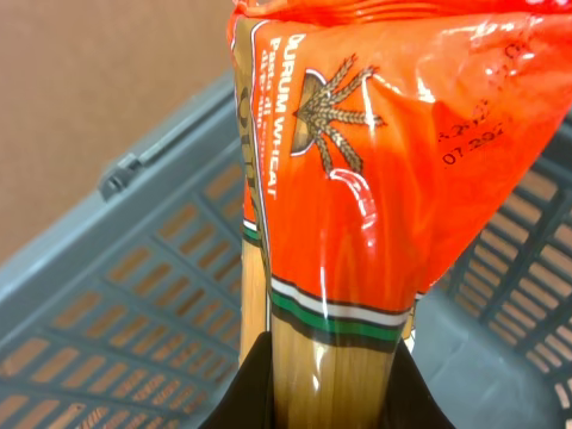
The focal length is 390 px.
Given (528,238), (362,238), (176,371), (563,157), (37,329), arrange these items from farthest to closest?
(176,371) > (37,329) > (528,238) > (563,157) > (362,238)

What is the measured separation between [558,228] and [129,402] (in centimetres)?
32.9

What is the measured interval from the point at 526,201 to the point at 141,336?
27.1 centimetres

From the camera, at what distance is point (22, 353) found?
9.02 inches

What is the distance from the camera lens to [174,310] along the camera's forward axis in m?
0.30

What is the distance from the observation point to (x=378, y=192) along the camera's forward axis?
68 mm

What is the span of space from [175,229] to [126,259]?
0.03 metres

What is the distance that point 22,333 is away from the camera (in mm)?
223

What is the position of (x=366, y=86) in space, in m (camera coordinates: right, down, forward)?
(0.015, -0.023, 0.069)

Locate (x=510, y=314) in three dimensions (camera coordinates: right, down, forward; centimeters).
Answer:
(17.1, 7.6, 28.0)

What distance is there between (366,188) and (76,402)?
295 mm

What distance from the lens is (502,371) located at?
1.064 ft

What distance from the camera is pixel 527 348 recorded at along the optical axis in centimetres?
29.0

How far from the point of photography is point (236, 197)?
283mm

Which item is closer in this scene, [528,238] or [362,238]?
[362,238]

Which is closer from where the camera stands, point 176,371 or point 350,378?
point 350,378

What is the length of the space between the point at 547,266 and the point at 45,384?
31.2cm

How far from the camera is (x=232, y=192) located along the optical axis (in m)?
0.28

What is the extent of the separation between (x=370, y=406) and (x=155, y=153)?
19.7cm

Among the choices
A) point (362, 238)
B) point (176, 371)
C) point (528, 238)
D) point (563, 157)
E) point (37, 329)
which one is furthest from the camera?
point (176, 371)

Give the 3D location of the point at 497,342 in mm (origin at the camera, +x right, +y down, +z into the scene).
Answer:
(187, 113, 326)

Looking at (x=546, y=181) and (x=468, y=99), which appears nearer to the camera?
(x=468, y=99)

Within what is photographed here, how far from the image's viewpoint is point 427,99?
68mm
